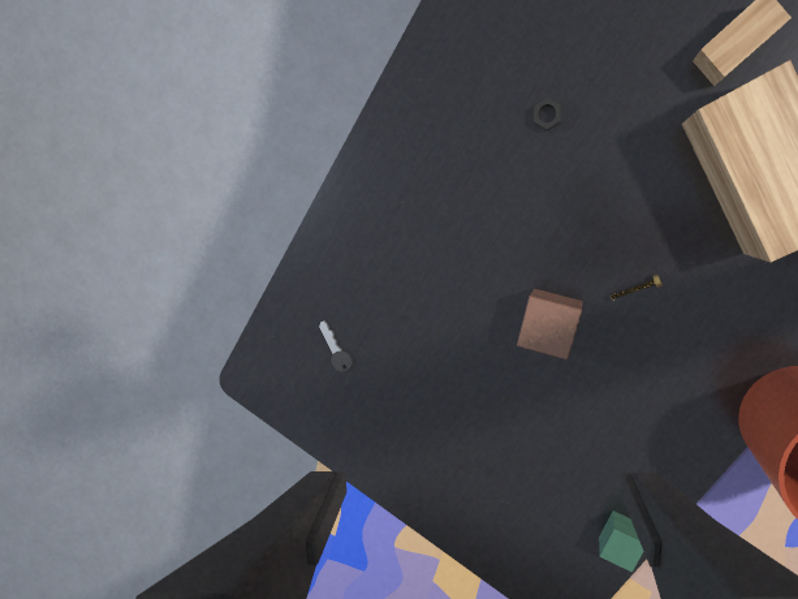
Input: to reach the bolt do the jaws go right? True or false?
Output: true
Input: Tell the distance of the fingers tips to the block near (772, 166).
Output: 298 mm
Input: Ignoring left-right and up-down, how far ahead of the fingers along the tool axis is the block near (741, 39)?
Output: 274 mm
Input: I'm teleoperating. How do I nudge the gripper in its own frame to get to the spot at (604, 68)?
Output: 88 mm right; 137 mm up; 320 mm forward
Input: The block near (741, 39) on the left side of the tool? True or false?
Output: false
